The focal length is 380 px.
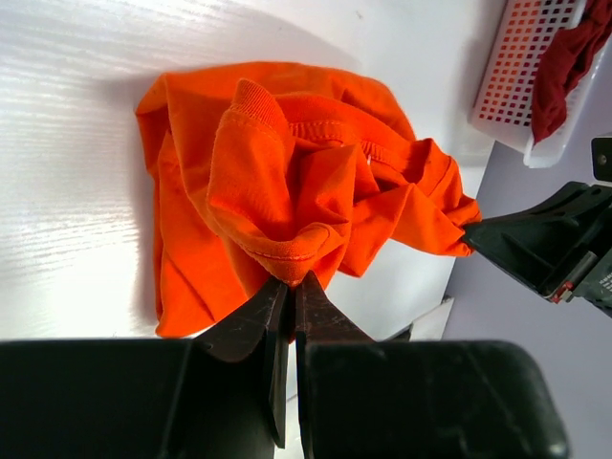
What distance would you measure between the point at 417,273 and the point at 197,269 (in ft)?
1.541

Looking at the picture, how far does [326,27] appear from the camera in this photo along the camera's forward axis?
1.028ft

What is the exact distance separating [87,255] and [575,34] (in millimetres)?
557

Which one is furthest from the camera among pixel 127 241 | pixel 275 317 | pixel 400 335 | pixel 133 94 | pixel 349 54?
pixel 400 335

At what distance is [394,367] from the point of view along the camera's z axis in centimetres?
3.2

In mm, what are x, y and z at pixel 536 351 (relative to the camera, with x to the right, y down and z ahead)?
(470, 240, 763)

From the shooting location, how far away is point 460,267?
837 millimetres

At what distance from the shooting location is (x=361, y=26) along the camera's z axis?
343mm

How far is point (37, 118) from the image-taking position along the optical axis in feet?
0.643

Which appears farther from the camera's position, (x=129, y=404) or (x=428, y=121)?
(x=428, y=121)

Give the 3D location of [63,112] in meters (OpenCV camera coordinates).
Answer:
(-0.135, -0.067, 0.203)

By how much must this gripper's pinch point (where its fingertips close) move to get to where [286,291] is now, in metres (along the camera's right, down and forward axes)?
(-0.001, 0.002, -0.031)

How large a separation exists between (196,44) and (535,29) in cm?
46.5

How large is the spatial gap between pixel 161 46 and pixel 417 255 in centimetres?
50.8

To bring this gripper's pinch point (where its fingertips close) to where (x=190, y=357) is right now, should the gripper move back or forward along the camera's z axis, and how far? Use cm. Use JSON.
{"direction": "back", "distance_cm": 11.1}

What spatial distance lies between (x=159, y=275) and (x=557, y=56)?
0.499m

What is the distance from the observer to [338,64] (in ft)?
1.112

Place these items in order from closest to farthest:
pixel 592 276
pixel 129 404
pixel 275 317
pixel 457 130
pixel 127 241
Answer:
pixel 129 404 < pixel 275 317 < pixel 127 241 < pixel 592 276 < pixel 457 130

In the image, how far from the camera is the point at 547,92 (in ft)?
1.492

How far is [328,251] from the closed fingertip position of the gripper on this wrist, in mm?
19

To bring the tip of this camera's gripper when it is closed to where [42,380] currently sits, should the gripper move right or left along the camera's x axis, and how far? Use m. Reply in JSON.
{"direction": "left", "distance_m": 0.017}

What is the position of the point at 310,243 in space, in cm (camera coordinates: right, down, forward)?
(0.1, 0.3, 13.0)

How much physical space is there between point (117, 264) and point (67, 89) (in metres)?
0.114

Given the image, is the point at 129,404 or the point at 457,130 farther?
the point at 457,130

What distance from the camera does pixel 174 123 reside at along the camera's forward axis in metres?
0.204

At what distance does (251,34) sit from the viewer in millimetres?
266

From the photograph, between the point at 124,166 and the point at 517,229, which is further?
the point at 517,229
